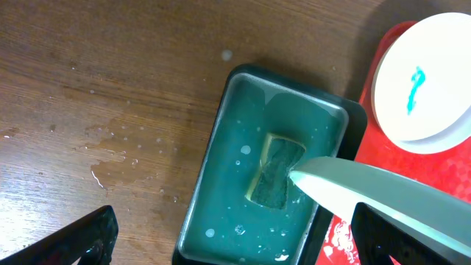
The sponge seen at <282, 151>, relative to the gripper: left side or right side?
right
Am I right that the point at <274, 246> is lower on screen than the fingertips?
yes
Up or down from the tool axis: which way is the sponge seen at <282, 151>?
down
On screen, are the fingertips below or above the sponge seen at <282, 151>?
below
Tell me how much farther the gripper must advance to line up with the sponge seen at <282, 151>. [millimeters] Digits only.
202
